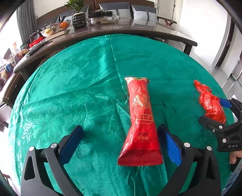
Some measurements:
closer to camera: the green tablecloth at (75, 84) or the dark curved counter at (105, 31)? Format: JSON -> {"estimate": "green tablecloth"}
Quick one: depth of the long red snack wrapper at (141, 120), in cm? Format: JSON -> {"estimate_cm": 9.0}
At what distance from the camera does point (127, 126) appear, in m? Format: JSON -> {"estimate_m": 0.115}
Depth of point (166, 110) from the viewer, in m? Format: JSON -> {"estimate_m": 0.130}
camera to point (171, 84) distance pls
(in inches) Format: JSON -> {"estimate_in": 6.5}
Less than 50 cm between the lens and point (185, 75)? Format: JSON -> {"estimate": true}
